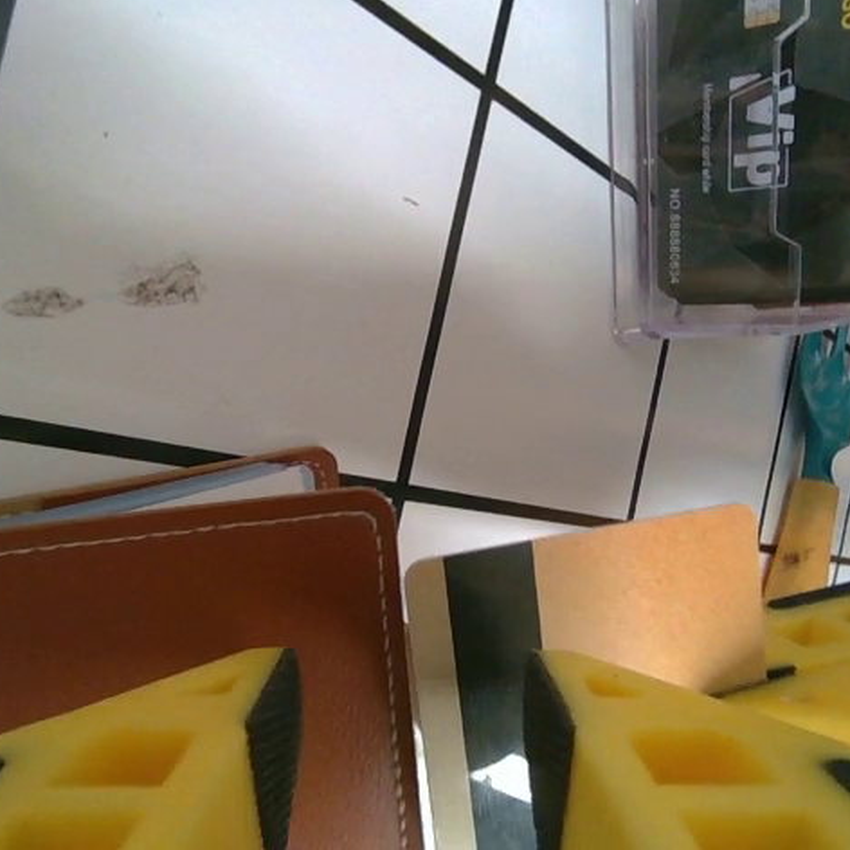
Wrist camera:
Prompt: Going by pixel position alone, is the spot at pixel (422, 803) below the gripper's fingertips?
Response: yes

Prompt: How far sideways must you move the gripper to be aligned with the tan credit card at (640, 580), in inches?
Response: right by 1.3 inches

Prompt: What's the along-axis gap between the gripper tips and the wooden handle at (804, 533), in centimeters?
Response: 17.7 centimeters

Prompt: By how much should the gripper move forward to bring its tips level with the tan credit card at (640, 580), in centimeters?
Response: 1.3 centimeters

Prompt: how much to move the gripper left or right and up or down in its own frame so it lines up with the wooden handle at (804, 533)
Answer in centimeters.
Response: right by 16.6 centimeters and down by 10.2 centimeters

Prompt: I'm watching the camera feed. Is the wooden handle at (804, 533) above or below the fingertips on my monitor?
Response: above

